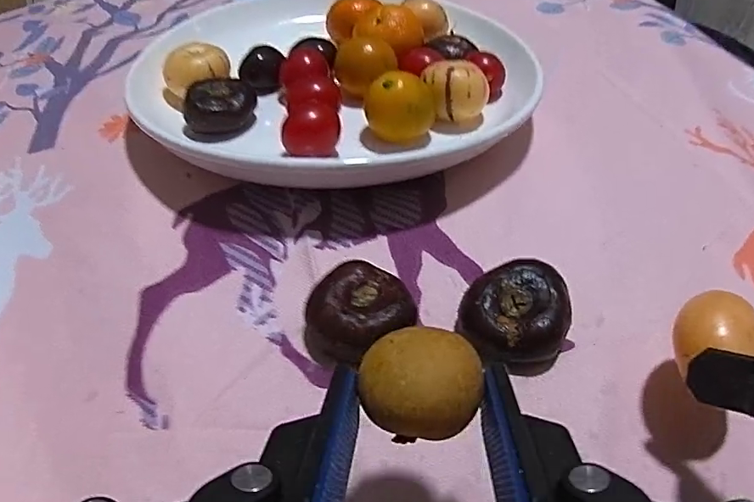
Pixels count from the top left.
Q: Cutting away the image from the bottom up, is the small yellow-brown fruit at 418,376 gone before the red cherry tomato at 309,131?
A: yes
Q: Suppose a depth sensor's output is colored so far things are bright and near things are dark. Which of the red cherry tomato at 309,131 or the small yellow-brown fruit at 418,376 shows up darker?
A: the small yellow-brown fruit
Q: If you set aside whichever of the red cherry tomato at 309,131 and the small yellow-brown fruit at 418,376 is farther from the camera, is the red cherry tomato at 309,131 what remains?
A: no
